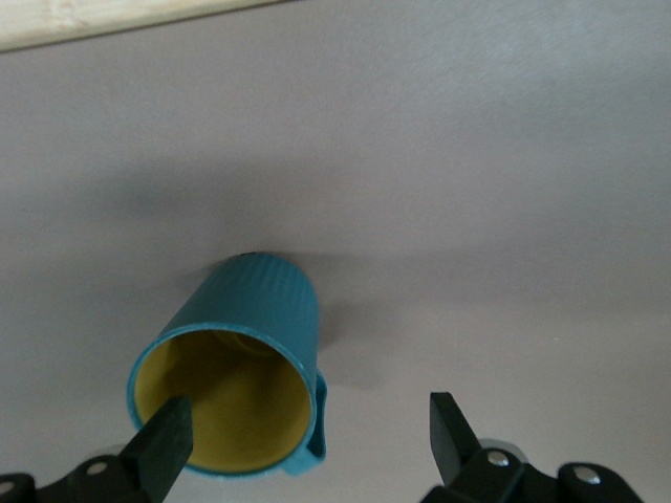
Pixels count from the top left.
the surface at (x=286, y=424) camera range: 199mm
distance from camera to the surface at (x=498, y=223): 241mm
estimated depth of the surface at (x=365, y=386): 278mm
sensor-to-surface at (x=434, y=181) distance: 233mm
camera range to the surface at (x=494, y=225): 241mm
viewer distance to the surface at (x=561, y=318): 260mm
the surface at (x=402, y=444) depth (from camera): 294mm
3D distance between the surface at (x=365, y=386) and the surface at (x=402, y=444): 58mm
